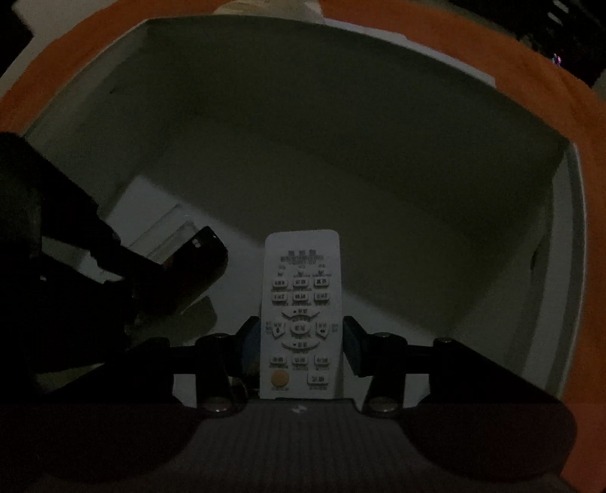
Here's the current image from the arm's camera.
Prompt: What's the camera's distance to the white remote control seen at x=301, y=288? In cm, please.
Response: about 13.6 cm

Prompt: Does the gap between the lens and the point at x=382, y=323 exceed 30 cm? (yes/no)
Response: no

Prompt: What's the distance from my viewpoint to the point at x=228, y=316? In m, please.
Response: about 0.196 m

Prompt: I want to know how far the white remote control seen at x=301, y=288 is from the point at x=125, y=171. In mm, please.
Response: about 241 mm

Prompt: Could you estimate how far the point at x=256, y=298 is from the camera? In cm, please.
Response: about 19.9 cm

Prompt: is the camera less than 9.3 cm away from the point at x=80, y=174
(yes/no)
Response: no

